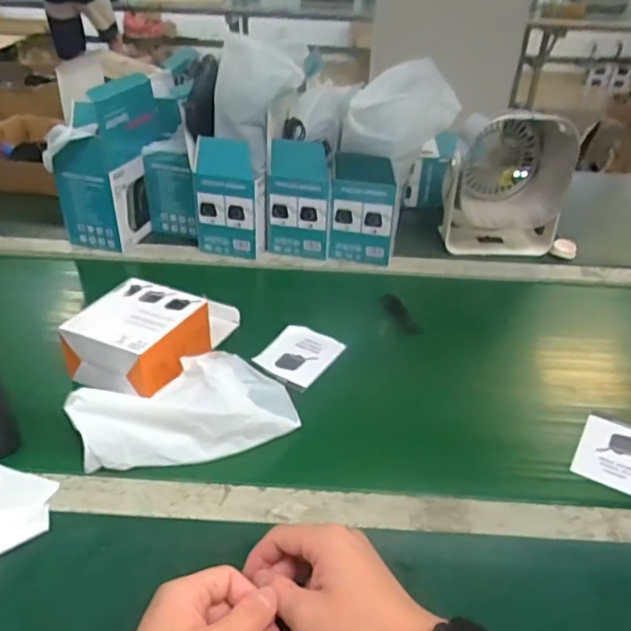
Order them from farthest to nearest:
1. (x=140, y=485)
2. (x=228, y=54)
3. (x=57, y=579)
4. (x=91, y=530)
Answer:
1. (x=228, y=54)
2. (x=140, y=485)
3. (x=91, y=530)
4. (x=57, y=579)

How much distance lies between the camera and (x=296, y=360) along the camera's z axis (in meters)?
0.637

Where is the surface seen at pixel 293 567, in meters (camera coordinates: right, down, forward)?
(-0.015, 0.166, 0.366)

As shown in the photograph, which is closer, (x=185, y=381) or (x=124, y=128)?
(x=185, y=381)

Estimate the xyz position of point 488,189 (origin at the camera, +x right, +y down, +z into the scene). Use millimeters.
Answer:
(279, -200, 981)

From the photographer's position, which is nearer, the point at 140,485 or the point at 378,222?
the point at 140,485

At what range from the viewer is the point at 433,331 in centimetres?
80.6

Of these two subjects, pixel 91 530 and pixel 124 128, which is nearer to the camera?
pixel 91 530

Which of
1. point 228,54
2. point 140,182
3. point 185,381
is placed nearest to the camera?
point 185,381

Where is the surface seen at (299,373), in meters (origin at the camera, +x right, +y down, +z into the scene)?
(-0.017, 0.062, 0.615)

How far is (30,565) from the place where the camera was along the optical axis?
38.8 cm

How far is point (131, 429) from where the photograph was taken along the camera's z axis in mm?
477

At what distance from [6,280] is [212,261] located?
31.0 cm

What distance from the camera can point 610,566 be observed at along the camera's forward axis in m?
0.398

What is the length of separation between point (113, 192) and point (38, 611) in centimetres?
57.7

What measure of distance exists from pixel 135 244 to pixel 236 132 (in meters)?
0.220

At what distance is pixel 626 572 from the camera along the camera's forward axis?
39.4 centimetres

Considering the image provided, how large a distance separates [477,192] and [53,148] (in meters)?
0.641

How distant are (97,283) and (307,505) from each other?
0.562 m

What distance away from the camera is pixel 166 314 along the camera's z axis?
58.2 centimetres

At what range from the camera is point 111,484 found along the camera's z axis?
1.519 feet

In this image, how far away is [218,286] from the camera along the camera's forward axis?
868 millimetres

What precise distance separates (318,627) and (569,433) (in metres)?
0.351
